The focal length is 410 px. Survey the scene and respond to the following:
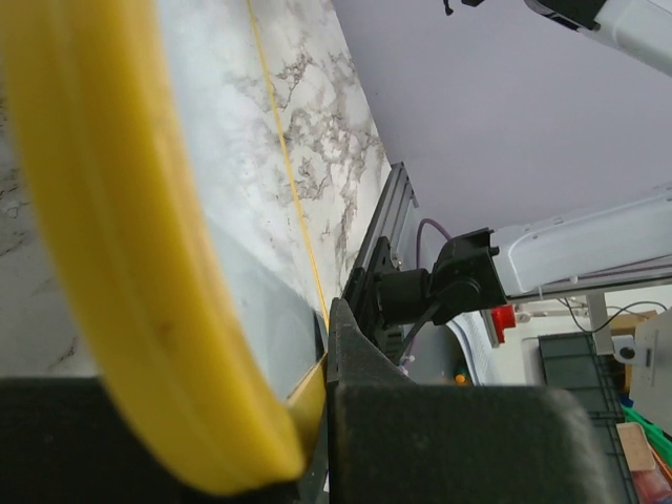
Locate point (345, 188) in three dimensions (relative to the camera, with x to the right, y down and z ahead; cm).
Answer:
(0.8, -8.0, 48.3)

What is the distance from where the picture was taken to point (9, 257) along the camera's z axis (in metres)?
0.16

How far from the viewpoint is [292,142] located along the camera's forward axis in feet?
1.26

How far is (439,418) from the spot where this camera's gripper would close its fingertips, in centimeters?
11.7

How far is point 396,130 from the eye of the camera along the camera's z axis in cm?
67.6

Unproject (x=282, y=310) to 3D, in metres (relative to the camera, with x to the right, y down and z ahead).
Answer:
(-0.043, 0.041, 0.318)

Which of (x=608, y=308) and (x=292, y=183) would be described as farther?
(x=608, y=308)

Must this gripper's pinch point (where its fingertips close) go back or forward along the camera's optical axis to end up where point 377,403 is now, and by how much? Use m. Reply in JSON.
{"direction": "back", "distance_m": 0.115}

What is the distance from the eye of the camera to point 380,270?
514mm

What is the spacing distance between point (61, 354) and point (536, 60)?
25.30 inches

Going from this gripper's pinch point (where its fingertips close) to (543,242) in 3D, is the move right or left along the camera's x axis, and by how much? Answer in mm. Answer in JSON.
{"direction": "right", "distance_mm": 202}

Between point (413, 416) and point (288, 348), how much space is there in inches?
2.58

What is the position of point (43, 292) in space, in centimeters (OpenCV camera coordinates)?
(-12.1, 1.4, 16.6)

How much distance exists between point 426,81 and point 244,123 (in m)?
0.40

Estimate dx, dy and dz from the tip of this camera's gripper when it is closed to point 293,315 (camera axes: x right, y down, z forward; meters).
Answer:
(-0.030, 0.028, 0.180)

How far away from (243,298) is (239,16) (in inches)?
9.38

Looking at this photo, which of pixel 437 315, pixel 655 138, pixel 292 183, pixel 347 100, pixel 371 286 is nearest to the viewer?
pixel 292 183

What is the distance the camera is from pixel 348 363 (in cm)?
8.6

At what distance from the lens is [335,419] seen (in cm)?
3.4

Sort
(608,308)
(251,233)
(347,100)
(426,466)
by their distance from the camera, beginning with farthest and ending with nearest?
(608,308) → (347,100) → (251,233) → (426,466)

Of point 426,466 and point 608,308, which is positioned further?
point 608,308

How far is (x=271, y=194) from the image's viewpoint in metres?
0.34

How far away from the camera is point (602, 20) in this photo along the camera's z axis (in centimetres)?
29.7

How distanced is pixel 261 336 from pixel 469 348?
60.7cm

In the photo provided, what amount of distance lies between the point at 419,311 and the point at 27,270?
1.210 feet

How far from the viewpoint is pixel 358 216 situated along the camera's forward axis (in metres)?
0.51

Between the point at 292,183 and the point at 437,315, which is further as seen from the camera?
the point at 437,315
